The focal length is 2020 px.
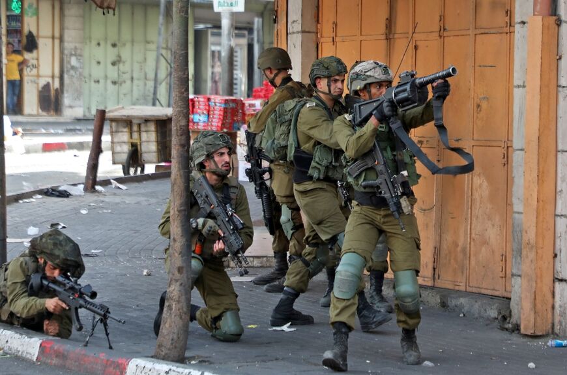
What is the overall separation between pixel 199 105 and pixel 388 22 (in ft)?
45.4

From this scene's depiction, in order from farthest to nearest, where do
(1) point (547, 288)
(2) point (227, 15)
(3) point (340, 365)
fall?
(2) point (227, 15) > (1) point (547, 288) > (3) point (340, 365)

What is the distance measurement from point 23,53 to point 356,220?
2011 inches

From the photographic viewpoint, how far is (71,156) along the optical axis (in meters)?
43.6

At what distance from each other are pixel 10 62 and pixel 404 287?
50.7 meters

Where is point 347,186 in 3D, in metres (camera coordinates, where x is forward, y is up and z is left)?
(14.45, 0.00, -0.46)

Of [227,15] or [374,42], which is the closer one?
[374,42]

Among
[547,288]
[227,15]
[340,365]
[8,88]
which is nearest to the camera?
[340,365]

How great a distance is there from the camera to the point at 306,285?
14.6 metres

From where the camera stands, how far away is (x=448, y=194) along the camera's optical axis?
1567 cm

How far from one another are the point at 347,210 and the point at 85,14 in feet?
165

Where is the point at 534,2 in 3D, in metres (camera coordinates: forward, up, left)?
(13.27, 1.22, -1.65)

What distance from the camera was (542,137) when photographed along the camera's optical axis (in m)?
13.1

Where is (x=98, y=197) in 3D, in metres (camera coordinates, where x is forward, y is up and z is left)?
(29.17, -0.14, 2.68)

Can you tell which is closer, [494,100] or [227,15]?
[494,100]

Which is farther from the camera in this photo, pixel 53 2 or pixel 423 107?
pixel 53 2

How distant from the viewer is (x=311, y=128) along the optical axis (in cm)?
1374

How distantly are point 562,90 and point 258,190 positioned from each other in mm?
4920

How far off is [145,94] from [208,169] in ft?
180

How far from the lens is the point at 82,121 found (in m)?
63.4

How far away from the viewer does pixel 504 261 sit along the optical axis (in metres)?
14.8

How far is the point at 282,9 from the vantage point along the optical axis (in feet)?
63.3

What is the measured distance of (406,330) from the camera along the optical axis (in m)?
12.1
